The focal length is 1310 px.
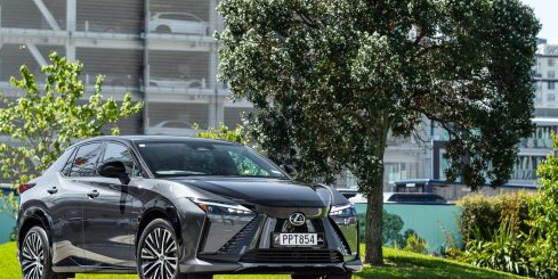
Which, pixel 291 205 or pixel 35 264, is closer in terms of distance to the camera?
pixel 291 205

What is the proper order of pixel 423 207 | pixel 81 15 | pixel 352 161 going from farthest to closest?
1. pixel 81 15
2. pixel 423 207
3. pixel 352 161

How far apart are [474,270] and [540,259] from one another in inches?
113

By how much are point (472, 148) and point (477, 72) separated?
5.81 ft

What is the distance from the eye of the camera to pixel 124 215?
11639 millimetres

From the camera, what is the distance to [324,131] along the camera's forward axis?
2855 centimetres

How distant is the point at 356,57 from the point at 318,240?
1626 cm

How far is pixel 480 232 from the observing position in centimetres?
3599

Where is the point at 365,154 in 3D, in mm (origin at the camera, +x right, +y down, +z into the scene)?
(1841, 315, 27804)

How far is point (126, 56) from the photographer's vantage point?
70562 mm

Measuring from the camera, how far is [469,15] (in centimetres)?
2733

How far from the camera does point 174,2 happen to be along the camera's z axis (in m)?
72.2

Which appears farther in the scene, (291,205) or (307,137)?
(307,137)

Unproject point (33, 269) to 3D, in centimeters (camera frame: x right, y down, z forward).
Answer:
(-245, 130, 1313)

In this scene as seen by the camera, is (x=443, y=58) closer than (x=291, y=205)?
No

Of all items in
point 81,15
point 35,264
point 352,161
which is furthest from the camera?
point 81,15

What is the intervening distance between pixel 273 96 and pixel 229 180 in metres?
17.3

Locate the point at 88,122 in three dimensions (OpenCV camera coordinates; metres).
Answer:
(-5.83, -0.52, 40.33)

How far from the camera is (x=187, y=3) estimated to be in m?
72.5

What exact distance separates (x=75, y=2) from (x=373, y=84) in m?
45.7

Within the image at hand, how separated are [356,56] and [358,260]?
16063 mm

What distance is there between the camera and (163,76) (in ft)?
235

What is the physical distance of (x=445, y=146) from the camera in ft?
99.7
